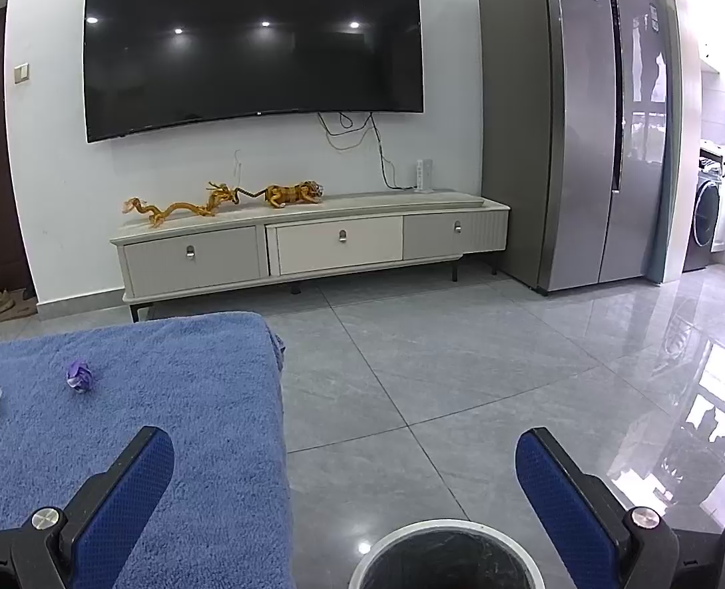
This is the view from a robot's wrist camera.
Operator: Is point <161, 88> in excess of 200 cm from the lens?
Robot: Nope.
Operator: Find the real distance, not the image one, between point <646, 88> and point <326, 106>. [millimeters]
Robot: ~1690 mm.
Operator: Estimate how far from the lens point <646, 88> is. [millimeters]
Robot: ~1579 mm.
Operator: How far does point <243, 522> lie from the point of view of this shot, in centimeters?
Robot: ~28.3 cm.
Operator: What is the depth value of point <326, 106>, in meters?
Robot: ~1.733 m.
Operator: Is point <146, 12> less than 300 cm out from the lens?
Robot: Yep.
